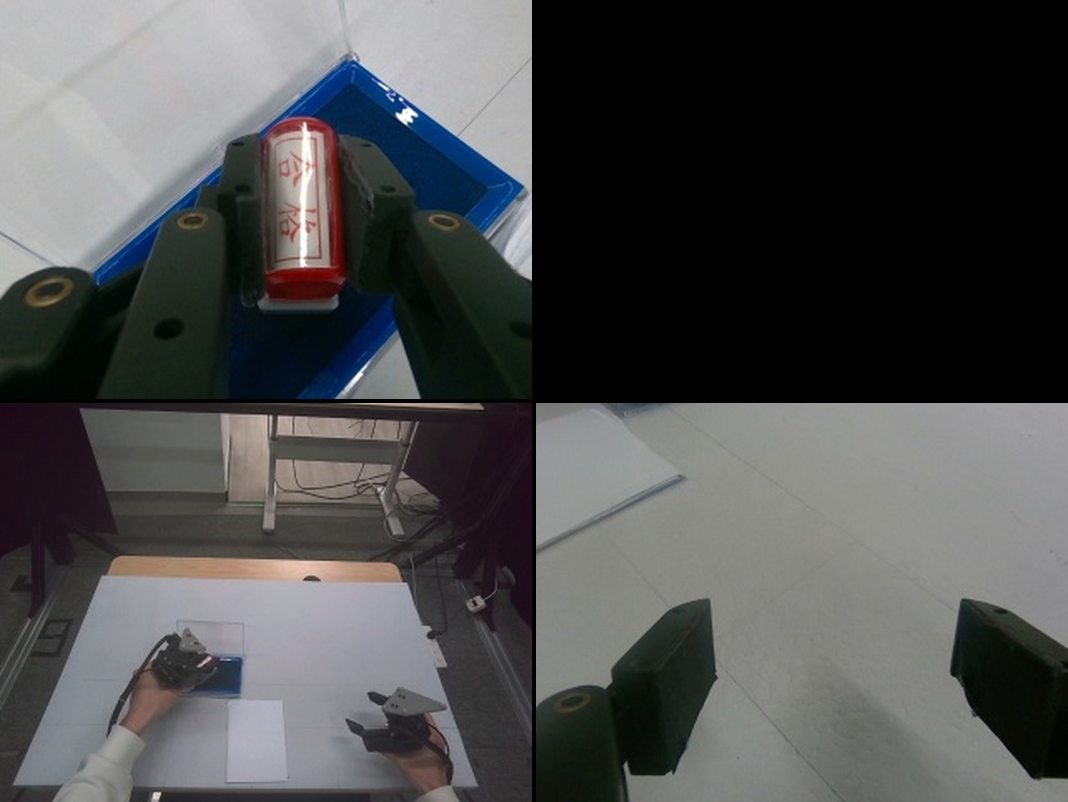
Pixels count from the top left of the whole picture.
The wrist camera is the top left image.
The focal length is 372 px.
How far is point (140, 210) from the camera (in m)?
0.152
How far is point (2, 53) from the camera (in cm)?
18.8
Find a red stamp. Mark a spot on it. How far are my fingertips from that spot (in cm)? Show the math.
Where the fingertips would meet: pixel (289, 187), depth: about 10.8 cm
Red stamp: pixel (301, 207), depth: about 9.9 cm
Forward = object depth - fingertip depth = 9.9 - 10.8 = -0.9 cm
Right of the fingertips: about 0.3 cm
Down from the fingertips: about 0.6 cm
Total distance = sqrt(forward^2 + right^2 + down^2) = sqrt((-0.9)^2 + 0.3^2 + 0.6^2) = 1.1 cm
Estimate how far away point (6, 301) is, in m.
0.059
